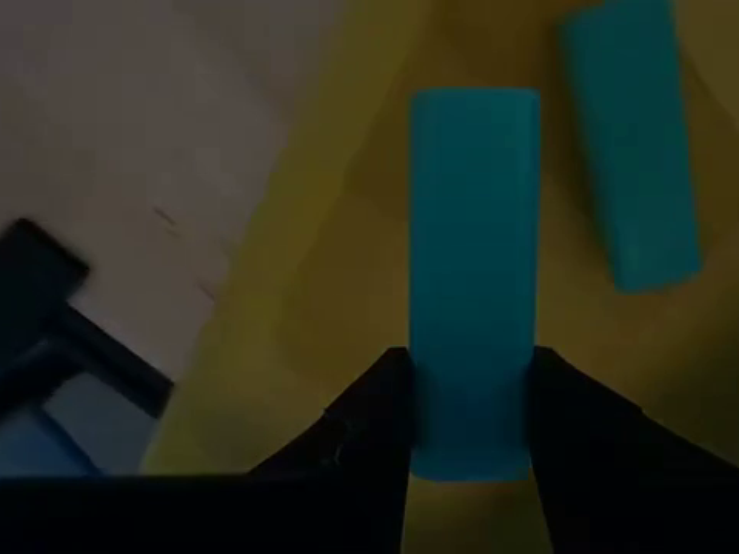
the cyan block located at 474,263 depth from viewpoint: 0.088 m
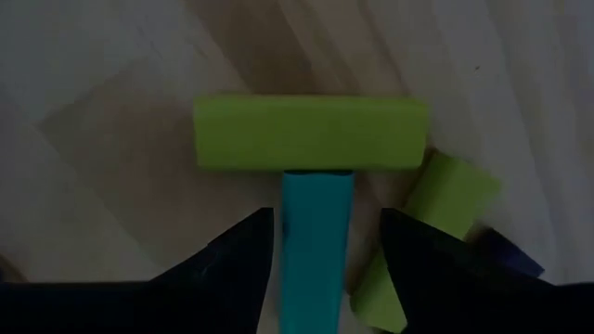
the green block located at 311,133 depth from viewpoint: 0.096 m
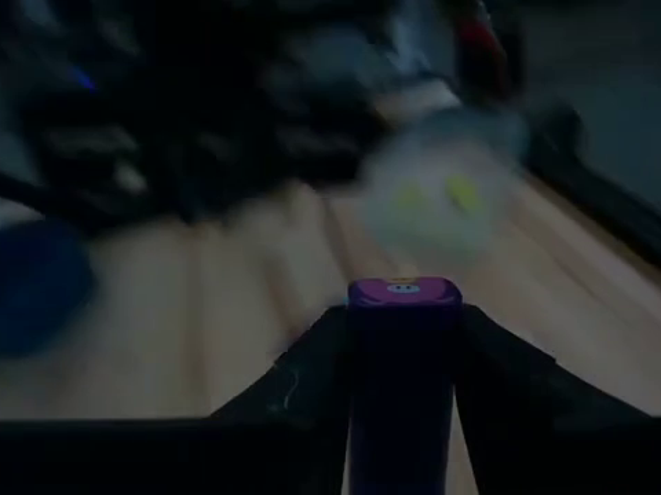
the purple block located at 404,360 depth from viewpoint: 0.092 m
